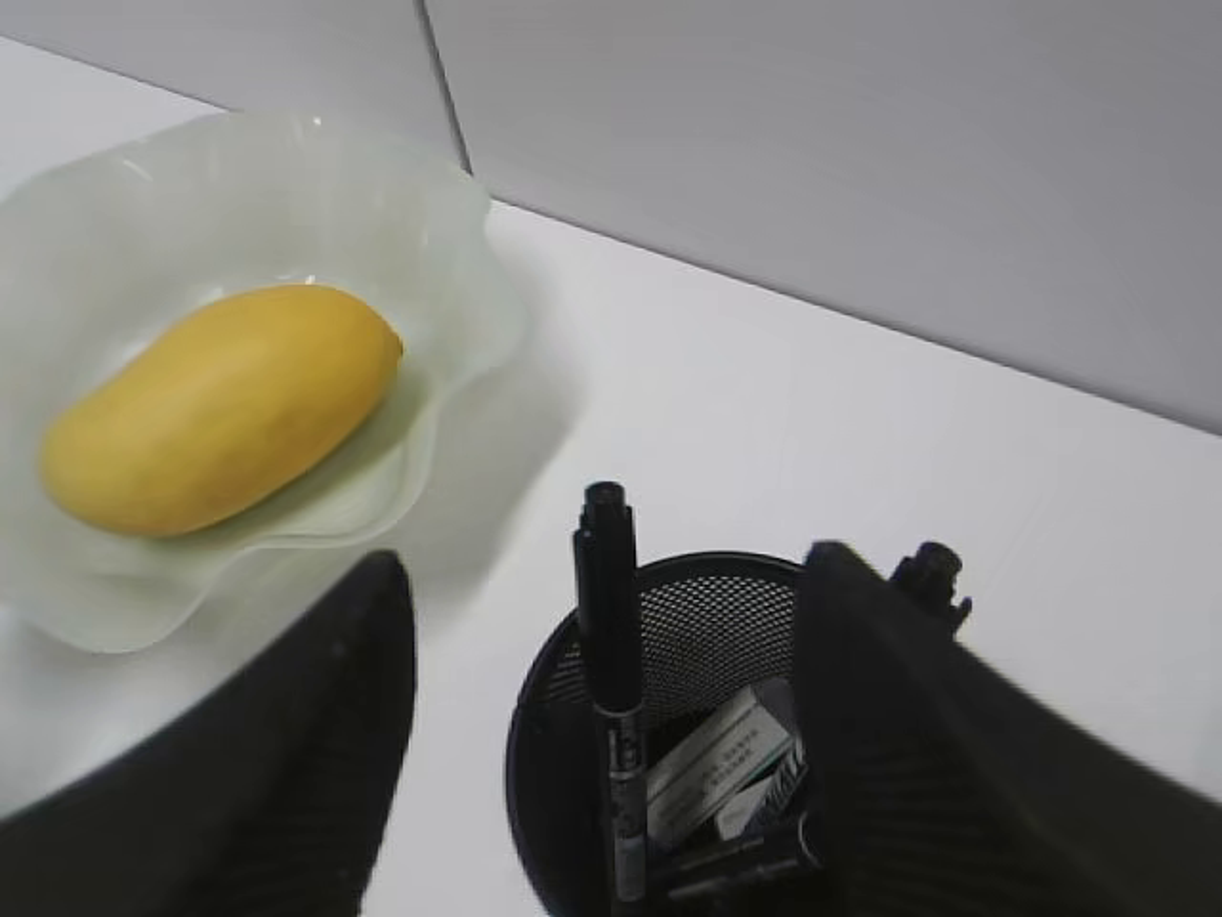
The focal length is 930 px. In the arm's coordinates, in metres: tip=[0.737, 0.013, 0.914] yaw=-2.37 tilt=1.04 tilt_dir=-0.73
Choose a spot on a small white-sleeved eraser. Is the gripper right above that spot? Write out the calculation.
Small white-sleeved eraser: at (724, 767)
Spot straight below the gripper: (629, 705)
Offset right in the image: about 0.016 m
Offset up in the image: about 0.009 m (measured in the arm's xy plane; from this camera angle, the point appears below the landing spot)
Image right, in the arm's axes = (cos(yaw), sin(yaw)) = (cos(-2.37), sin(-2.37)) = (-0.717, -0.697)
Image up, in the arm's axes = (-sin(yaw), cos(yaw)) = (0.697, -0.717)
Move = offset right * image right + offset up * image up = 0.016 * (-0.717, -0.697) + 0.009 * (0.697, -0.717) = (-0.005, -0.018) m
New position = tip + move = (0.737, 0.013) + (-0.005, -0.018) = (0.732, -0.005) m
Distance to move = sqrt((-0.005)^2 + (-0.018)^2) = 0.019 m
Lined up (within 0.02 m)? 0.019 < 0.02, so yes
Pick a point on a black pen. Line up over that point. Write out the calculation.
Black pen: at (611, 669)
Spot straight below the gripper: (629, 705)
Offset right in the image: about -0.001 m
Offset up in the image: about 0.004 m
Image right, in the arm's axes = (cos(yaw), sin(yaw)) = (cos(-2.37), sin(-2.37)) = (-0.717, -0.697)
Image up, in the arm's axes = (-sin(yaw), cos(yaw)) = (0.697, -0.717)
Move = offset right * image right + offset up * image up = -0.001 * (-0.717, -0.697) + 0.004 * (0.697, -0.717) = (0.004, -0.002) m
New position = tip + move = (0.737, 0.013) + (0.004, -0.002) = (0.741, 0.011) m
Distance to move = sqrt(0.004^2 + (-0.002)^2) = 0.004 m
Lined up before moving (within 0.02 m)? 0.004 < 0.02, so yes
